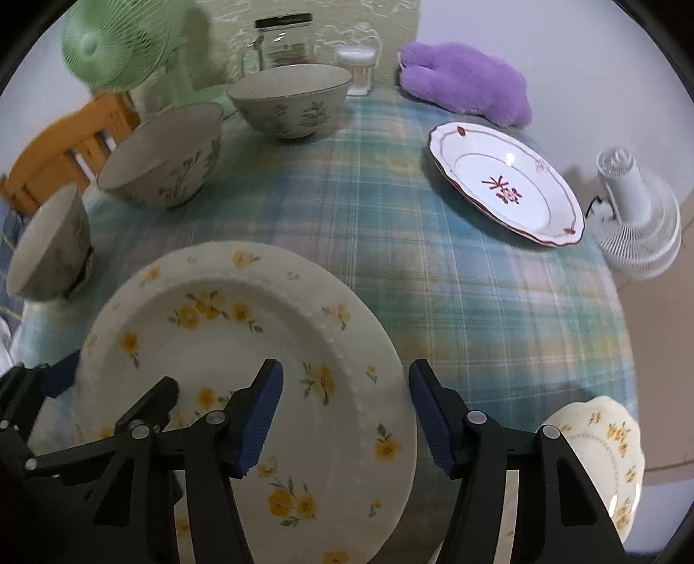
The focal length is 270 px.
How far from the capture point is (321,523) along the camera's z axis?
88 millimetres

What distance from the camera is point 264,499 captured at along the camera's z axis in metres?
0.105

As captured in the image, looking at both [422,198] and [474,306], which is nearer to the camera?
[474,306]

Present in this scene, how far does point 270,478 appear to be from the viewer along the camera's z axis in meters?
0.112

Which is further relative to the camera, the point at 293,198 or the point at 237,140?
the point at 237,140

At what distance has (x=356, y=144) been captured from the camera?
0.806 ft

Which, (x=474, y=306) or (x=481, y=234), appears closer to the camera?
(x=474, y=306)

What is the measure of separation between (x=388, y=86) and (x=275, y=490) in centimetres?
51.8

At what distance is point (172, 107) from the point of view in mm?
283

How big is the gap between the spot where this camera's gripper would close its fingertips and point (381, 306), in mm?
53

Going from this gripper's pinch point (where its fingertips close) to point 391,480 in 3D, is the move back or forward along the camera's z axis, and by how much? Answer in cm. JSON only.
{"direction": "back", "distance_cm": 3.9}

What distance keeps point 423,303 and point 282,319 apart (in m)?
0.090

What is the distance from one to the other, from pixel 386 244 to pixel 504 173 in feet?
0.591

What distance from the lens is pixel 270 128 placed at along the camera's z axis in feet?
0.688

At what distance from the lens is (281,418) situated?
4.99 inches

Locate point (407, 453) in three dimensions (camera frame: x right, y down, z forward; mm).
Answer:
(26, 65, 95)

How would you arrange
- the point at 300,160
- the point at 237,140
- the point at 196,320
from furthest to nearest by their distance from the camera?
the point at 237,140 → the point at 300,160 → the point at 196,320

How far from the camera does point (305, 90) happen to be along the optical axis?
0.233 m

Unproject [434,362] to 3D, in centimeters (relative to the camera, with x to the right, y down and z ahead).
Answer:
(5.4, 3.9, 15.1)

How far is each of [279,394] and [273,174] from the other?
19.5cm

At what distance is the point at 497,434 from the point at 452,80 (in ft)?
1.364

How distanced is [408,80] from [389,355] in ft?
1.263

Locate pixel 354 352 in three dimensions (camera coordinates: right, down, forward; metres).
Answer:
(0.004, 0.025, 0.118)

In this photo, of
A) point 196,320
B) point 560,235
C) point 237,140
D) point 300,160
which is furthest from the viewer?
point 237,140

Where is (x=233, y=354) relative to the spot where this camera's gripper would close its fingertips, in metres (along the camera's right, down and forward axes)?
(-0.064, -0.004, 0.010)

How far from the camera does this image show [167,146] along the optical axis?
0.189 meters

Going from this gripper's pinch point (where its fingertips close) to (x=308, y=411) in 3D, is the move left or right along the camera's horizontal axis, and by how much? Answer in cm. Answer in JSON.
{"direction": "left", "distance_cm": 2.0}
